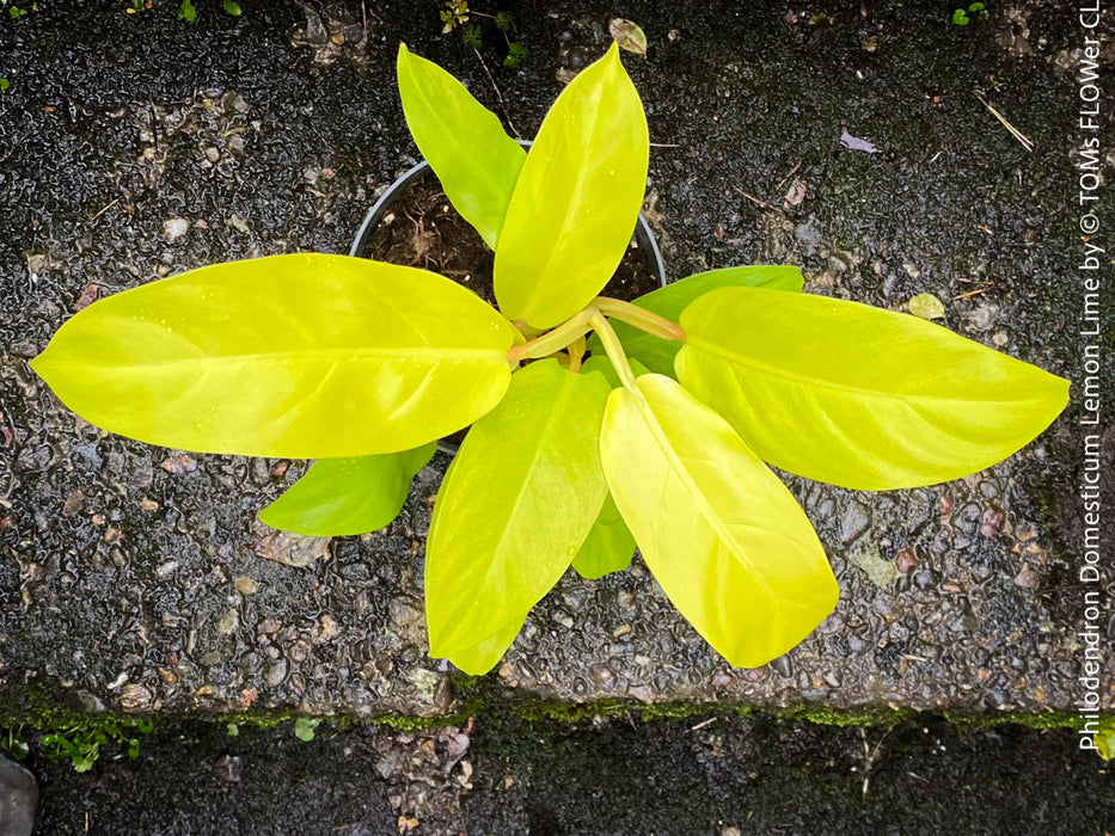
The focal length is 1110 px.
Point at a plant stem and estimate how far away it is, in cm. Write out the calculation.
Location: (639, 318)
Opposite edges: (593, 300), (684, 337)
Span in pixels = sqrt((684 - 593)**2 + (337 - 300)**2) = 98 px
True span ~ 3.9 cm
Depth = focal length * true span / span in pixels = 1110 * 3.9 / 98 = 44.2 cm
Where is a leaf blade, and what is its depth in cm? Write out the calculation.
Location: (283, 358)
Opposite edges: (32, 362), (506, 351)
Span in pixels = sqrt((506 - 32)**2 + (362 - 351)**2) = 474 px
True span ~ 15.9 cm
Depth = focal length * true span / span in pixels = 1110 * 15.9 / 474 = 37.2 cm
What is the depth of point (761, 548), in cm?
38.7
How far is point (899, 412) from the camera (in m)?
0.395
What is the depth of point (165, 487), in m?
0.647
